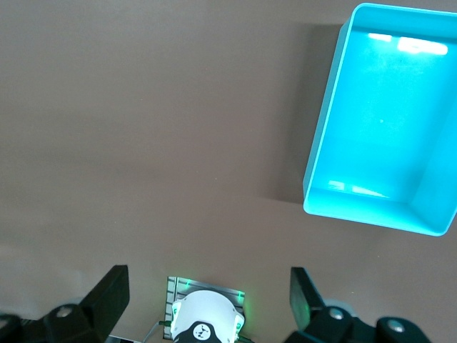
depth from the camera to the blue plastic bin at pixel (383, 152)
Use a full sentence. Looking through the camera, the blue plastic bin at pixel (383, 152) is about 0.524 m away.
